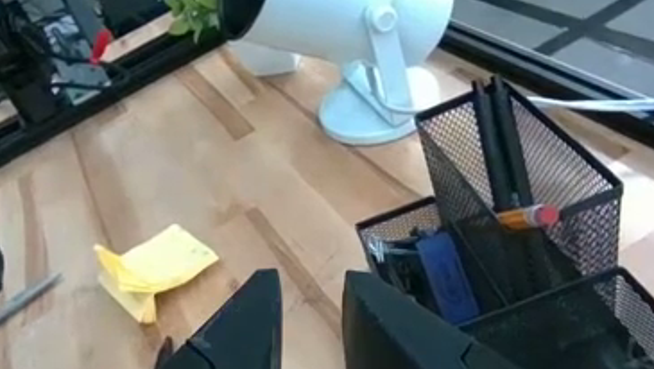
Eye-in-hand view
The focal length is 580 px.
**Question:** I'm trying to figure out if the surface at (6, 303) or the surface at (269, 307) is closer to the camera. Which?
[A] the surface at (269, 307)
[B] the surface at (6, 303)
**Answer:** A

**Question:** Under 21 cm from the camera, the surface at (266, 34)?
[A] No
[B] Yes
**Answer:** A

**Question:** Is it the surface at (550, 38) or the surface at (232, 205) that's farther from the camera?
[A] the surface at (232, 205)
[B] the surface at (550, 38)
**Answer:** B

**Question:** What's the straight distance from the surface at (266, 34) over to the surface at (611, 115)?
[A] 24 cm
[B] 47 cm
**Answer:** A

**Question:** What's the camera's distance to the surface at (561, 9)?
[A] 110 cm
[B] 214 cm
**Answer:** B

